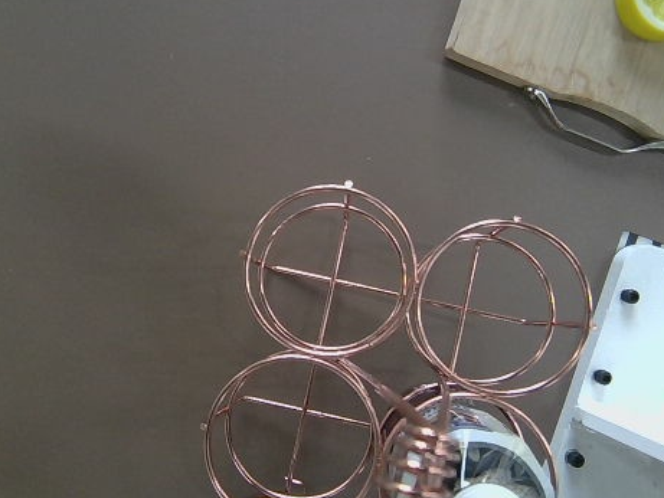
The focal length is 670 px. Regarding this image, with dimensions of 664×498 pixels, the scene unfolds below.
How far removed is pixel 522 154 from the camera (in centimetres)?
46.5

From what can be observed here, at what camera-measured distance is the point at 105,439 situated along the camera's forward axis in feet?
1.39

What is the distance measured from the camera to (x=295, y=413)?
1.454 ft

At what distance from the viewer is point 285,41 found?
0.43m

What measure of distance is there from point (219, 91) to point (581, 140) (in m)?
0.25

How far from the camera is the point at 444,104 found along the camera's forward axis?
1.490 feet

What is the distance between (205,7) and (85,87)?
90 millimetres

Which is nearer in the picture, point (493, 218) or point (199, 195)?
point (199, 195)

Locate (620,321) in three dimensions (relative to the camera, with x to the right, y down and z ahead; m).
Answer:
(0.199, 0.050, 0.466)

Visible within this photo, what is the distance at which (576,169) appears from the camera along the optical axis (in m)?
0.47

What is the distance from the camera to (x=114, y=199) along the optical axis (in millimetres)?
420

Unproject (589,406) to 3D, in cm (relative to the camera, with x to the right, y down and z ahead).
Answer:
(17.5, 10.7, 45.7)

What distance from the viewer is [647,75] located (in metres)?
0.46

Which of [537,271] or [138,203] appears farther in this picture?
[537,271]

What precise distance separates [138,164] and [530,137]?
0.863 ft

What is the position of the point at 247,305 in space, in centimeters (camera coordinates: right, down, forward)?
(-5.6, 3.7, 43.6)

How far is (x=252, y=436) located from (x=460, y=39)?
29.4 centimetres

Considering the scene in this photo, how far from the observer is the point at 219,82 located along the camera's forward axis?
429 millimetres

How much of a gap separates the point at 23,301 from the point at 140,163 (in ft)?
0.37

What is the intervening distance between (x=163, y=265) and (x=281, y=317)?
0.08 m

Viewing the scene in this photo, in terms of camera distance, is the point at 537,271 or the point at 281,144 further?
the point at 537,271
